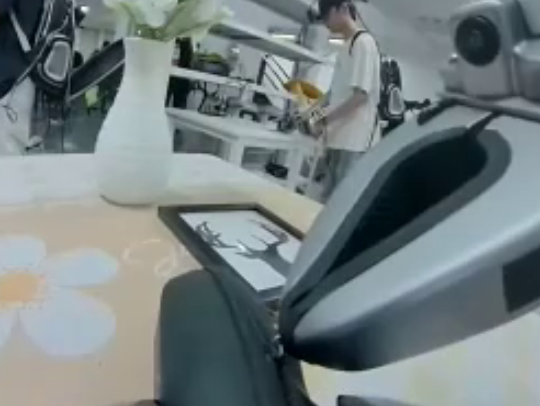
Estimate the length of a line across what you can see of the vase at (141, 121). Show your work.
Physical span ≈ 8.0 cm
Edge pixels: (104, 121), (170, 121)
Span in the image = 170 − 104 = 66 px
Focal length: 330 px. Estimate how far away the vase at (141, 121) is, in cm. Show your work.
Depth = focal length × physical span / span in the image = 330 × 8.0 / 66 = 40.0 cm
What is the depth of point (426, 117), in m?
0.121
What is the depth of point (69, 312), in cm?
21.7
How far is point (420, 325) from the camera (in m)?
0.074
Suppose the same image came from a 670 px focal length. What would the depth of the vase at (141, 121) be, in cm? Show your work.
Depth = focal length × physical span / span in the image = 670 × 8.0 / 66 = 81.2 cm
